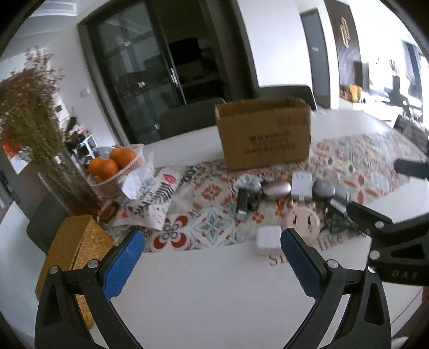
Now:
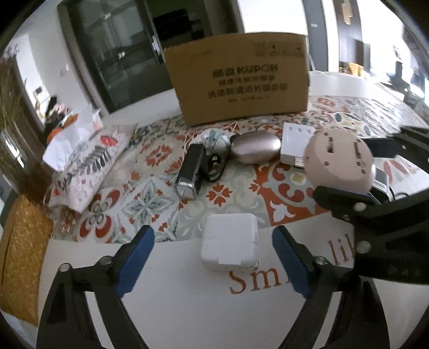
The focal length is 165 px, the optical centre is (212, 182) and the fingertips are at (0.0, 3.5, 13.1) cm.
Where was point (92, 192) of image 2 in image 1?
[165, 217]
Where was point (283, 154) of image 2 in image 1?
[292, 193]
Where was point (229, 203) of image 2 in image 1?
[264, 222]
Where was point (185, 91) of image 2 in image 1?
[229, 148]
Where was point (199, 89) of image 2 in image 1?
[239, 148]
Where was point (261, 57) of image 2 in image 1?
[280, 127]
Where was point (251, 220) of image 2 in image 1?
[279, 229]
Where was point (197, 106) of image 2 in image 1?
[236, 158]
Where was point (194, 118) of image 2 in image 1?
[233, 166]
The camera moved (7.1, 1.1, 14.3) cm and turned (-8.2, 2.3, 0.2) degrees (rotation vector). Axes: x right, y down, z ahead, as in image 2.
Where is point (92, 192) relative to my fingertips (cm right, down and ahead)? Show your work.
Same point in image 1: (165, 217)
Lens distortion: too large to triangulate
Estimated depth ~ 21.1 cm
Right of the camera ~ -19.0 cm
Down from the camera ~ 1.6 cm
From the fingertips = (right, down, depth) - fingertips = (-19.0, 1.6, 21.1) - (0.0, 3.5, 13.1) = (-19.0, -1.9, 8.0) cm
Between the fingers? no
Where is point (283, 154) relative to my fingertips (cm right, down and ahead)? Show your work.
Same point in image 1: (292, 193)
Lens distortion: too large to triangulate
Estimated depth ~ 17.8 cm
Right of the camera ~ 8.2 cm
Down from the camera ~ -3.2 cm
From the fingertips = (right, down, depth) - fingertips = (8.2, -3.2, 17.8) - (0.0, 3.5, 13.1) = (8.2, -6.7, 4.7) cm
Between the fingers? no
